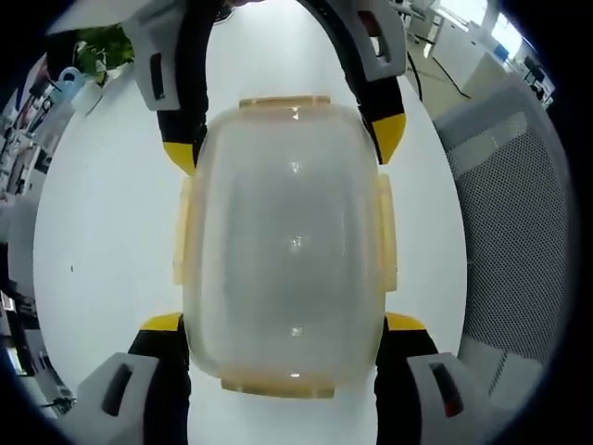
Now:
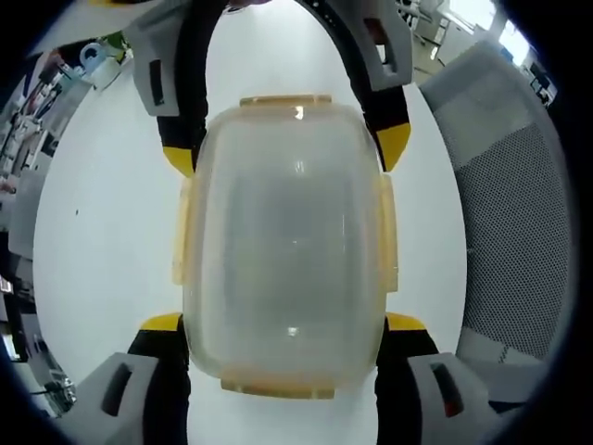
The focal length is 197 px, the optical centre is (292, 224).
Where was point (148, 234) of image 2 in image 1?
[150, 316]
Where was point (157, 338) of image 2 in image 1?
on the gripper
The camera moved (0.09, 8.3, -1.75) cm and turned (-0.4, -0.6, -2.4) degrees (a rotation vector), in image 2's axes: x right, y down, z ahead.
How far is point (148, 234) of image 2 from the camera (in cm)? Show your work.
Match in image 1: (150, 316)
Lens distortion: too large to triangulate
Estimated depth ≈ 17.6 cm
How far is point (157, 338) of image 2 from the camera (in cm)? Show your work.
Match in image 1: it moves with the camera, so can't triangulate
Estimated depth ≈ 6.1 cm
